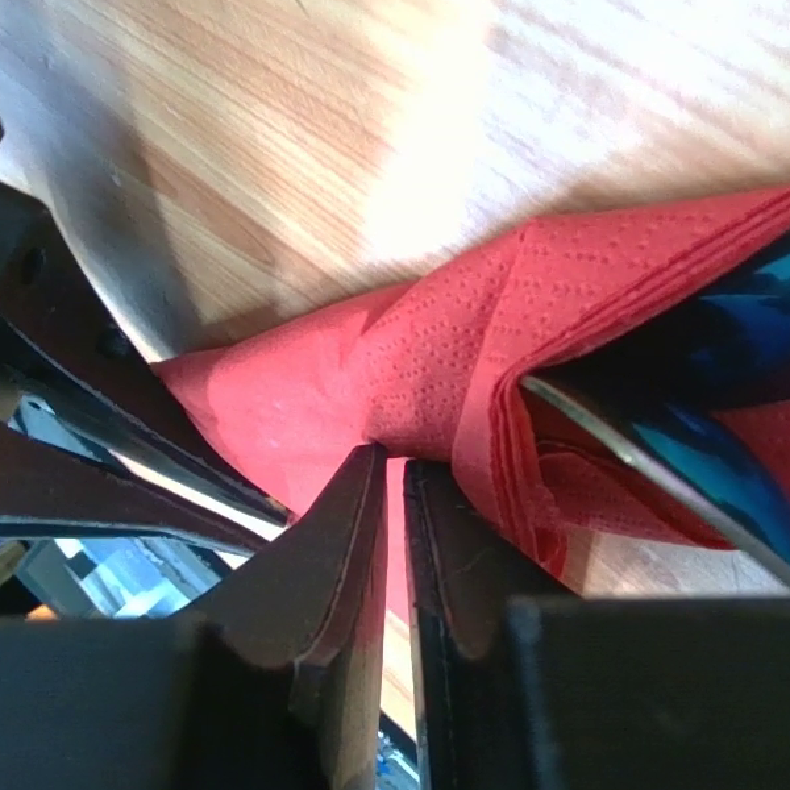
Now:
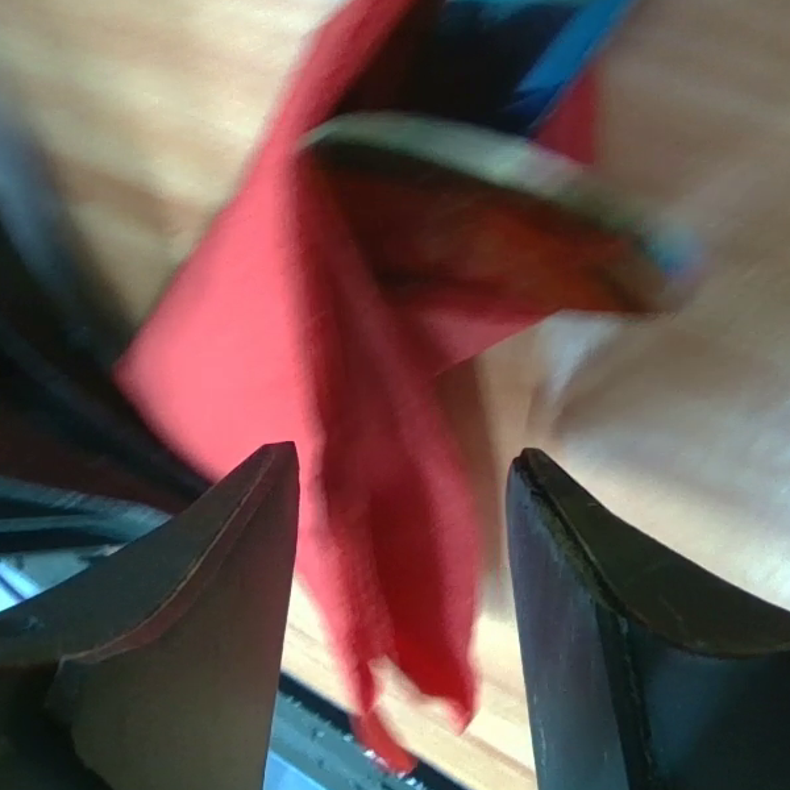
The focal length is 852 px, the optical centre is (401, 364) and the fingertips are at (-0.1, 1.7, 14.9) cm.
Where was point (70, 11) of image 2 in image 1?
[200, 21]
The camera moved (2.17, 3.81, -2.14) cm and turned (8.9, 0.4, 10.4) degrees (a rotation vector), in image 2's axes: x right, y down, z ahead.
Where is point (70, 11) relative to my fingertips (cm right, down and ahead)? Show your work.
Same point in image 1: (200, 21)
Lens distortion: small
Without the rotation = (200, 21) rotated by (-8.9, -0.4, -10.4) degrees = (158, 205)
Disparity in y = 205 - 11 = 194 px
Pixels from centre = 205 - 364 = -159 px
Depth = (focal length * move down - pixels from centre * move ahead) / disparity = (852 * 3.81 - (-159) * (-2.14)) / 194 = (3246.12 - 340.26) / 194 = 2905.86 / 194 = 15.0 cm
Right of the camera = (x - centre x) * depth / focal length = (70 - 401) * 15.0 / 852 = -5.8 cm
Down from the camera = (y - centre y) * depth / focal length = (11 - 364) * 15.0 / 852 = -6.2 cm
From the fingertips = (right, down, depth) - fingertips = (-5.8, -6.2, 15.0) - (-0.1, 1.7, 14.9) = (-5.7, -7.9, 0.1) cm
Is that point where the fingertips would close? no
